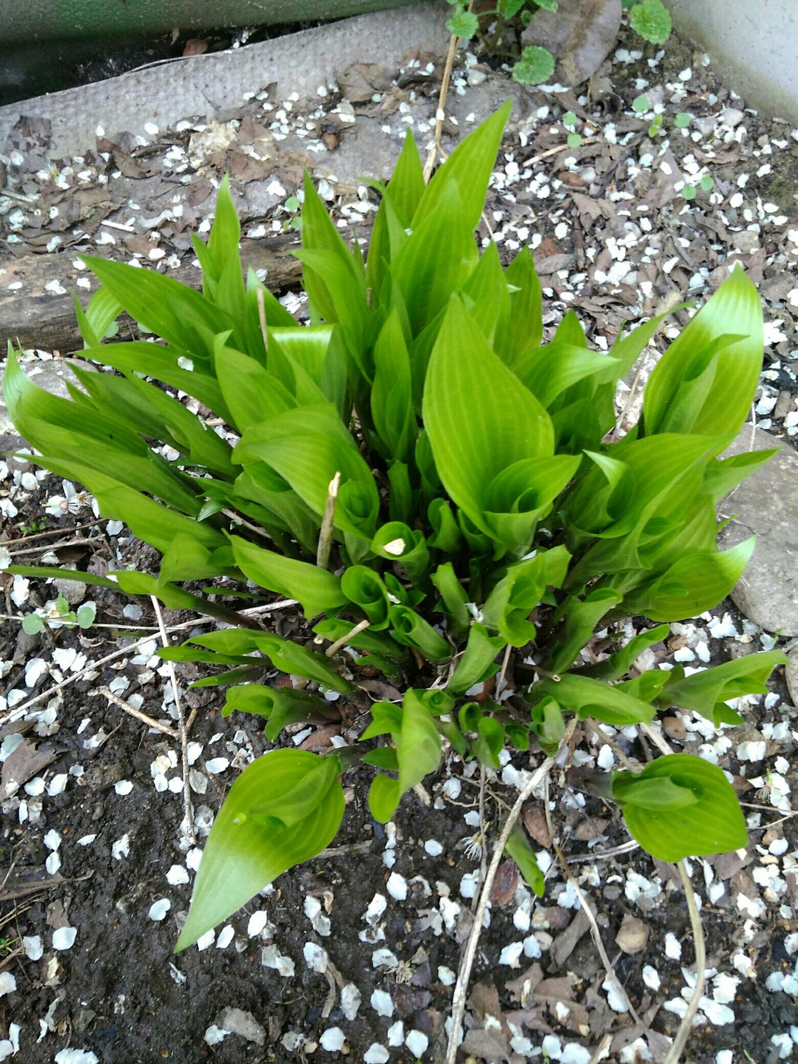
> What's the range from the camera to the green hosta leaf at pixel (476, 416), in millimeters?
Close to 538 millimeters.
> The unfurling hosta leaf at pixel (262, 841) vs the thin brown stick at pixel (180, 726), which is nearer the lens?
The unfurling hosta leaf sits closer.
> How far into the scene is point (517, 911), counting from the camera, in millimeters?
About 681 millimeters from the camera.
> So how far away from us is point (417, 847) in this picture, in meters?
Maybe 0.702 meters.
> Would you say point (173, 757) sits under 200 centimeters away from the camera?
yes
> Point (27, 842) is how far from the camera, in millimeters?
Roughly 727 millimeters.
